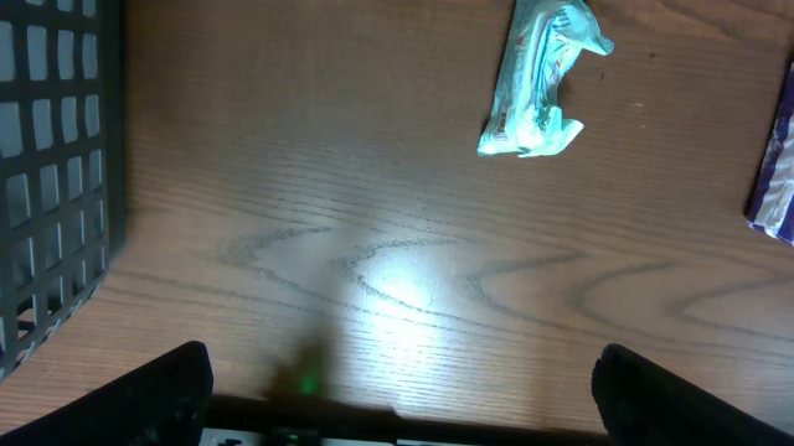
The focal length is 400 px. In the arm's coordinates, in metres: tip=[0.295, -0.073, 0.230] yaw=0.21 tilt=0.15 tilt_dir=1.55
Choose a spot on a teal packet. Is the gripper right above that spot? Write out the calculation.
Teal packet: at (555, 30)
Where the gripper would land: (389, 174)
Gap right in the image ≈ 0.101 m
Gap up in the image ≈ 0.101 m
Image right, in the arm's axes = (cos(yaw), sin(yaw)) = (cos(0.21), sin(0.21)) = (0.978, 0.208)
Image up, in the arm's axes = (-sin(yaw), cos(yaw)) = (-0.208, 0.978)
Move = gap right × image right + gap up × image up = 0.101 × (0.978, 0.208) + 0.101 × (-0.208, 0.978) = (0.078, 0.120) m
Target = tip + move = (0.295, -0.073) + (0.078, 0.120) = (0.373, 0.047) m
Distance to move = √(0.078² + 0.120²) = 0.143 m
Lined up (within 0.02 m)? 0.143 ≥ 0.02, so no
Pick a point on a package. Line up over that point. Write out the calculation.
Package: at (771, 214)
Where the gripper would land: (389, 174)
Gap right in the image ≈ 0.303 m
Gap up in the image ≈ -0.026 m
Image right, in the arm's axes = (cos(yaw), sin(yaw)) = (cos(0.21), sin(0.21)) = (0.978, 0.208)
Image up, in the arm's axes = (-sin(yaw), cos(yaw)) = (-0.208, 0.978)
Move = gap right × image right + gap up × image up = 0.303 × (0.978, 0.208) + (-0.026) × (-0.208, 0.978) = (0.302, 0.038) m
Target = tip + move = (0.295, -0.073) + (0.302, 0.038) = (0.597, -0.035) m
Distance to move = √(0.302² + 0.038²) = 0.304 m
Lined up to begin with (within 0.02 m)? 0.304 ≥ 0.02, so no
